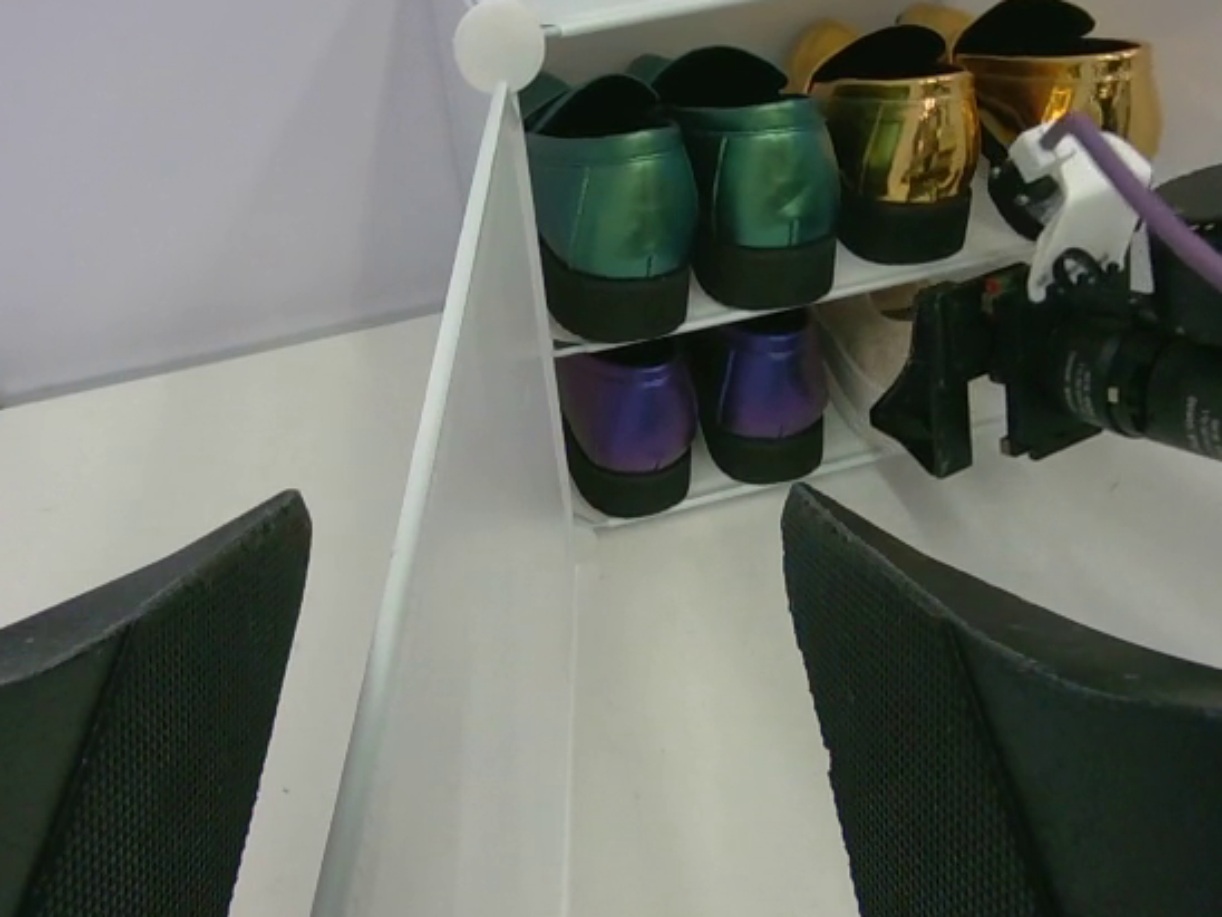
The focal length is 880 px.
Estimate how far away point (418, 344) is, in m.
0.718
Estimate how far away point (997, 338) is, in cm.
42.0
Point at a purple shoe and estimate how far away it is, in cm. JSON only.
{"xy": [761, 380], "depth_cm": 52.0}
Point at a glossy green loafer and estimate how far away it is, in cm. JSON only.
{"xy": [754, 137], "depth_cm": 42.8}
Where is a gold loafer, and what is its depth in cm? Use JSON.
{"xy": [899, 108], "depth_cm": 45.6}
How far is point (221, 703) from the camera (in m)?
0.110
